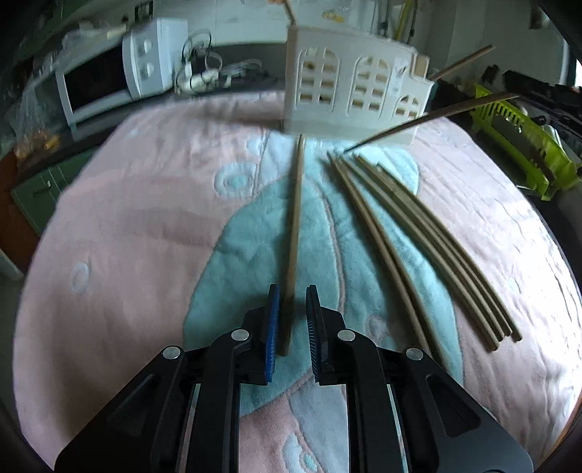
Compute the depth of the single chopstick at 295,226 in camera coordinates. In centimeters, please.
Maybe 16.3 centimeters.
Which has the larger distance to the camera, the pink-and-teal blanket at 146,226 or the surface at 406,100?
That would be the surface at 406,100.
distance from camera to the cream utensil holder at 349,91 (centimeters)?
The depth is 21.6 centimeters.
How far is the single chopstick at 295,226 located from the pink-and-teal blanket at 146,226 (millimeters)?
Looks like 121 millimeters.
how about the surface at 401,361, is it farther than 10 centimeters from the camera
no
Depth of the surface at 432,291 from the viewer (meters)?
That's 0.136 meters.
